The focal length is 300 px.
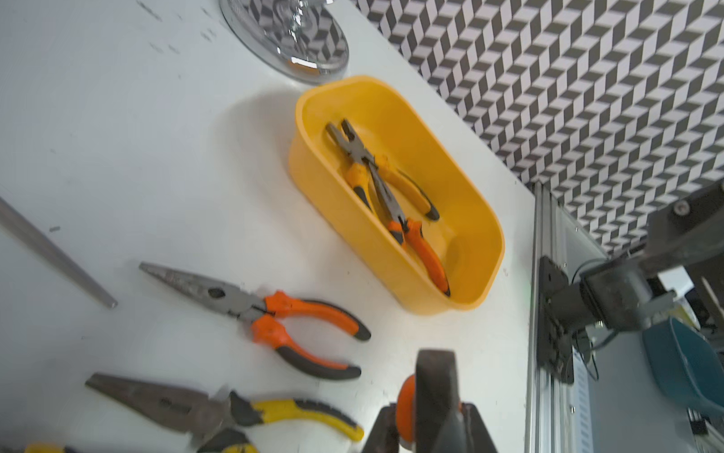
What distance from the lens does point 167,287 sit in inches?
9.09

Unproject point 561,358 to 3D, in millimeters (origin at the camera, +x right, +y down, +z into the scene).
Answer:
(277, 172, 373)

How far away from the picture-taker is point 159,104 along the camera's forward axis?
291 millimetres

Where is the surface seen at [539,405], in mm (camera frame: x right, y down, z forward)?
(221, 210, 338)

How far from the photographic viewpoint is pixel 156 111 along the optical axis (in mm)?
287

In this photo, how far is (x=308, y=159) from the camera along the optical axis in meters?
0.273

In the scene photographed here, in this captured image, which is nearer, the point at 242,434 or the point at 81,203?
the point at 242,434

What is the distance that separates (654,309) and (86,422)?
0.491 metres

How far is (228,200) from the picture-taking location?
0.280 metres

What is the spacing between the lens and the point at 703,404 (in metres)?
0.457

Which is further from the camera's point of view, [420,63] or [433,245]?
[420,63]

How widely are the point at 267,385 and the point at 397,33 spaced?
0.566 m

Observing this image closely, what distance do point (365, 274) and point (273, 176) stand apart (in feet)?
0.411

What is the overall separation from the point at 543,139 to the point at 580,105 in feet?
0.266

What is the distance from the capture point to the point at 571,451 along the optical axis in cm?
32.5

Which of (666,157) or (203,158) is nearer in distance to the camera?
(203,158)

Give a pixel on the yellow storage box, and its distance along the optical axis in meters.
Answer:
(469, 212), 0.375 meters

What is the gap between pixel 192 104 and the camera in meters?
0.306
